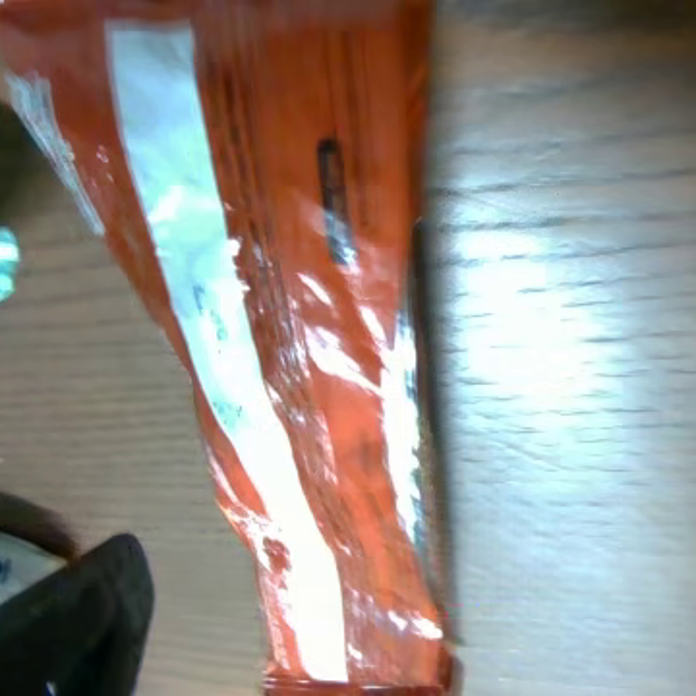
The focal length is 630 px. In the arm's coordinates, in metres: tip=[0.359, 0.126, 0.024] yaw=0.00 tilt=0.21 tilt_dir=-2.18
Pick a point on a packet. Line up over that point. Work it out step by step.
Packet: at (225, 113)
Where the gripper would land: (452, 428)
Offset right in the image: about -0.027 m
Offset up in the image: about 0.063 m
Image right, in the arm's axes = (cos(yaw), sin(yaw)) = (cos(0.00), sin(0.00)) = (1.000, 0.000)
Image up, in the arm's axes = (-sin(yaw), cos(yaw)) = (0.000, 1.000)
Move = offset right * image right + offset up * image up = -0.027 * (1.000, 0.000) + 0.063 * (0.000, 1.000) = (-0.027, 0.063) m
Goal = tip + move = (0.359, 0.126) + (-0.027, 0.063) = (0.332, 0.189) m
Distance to move = sqrt((-0.027)^2 + 0.063^2) = 0.069 m
Already lined up (within 0.02 m)? 0.069 >= 0.02, so no
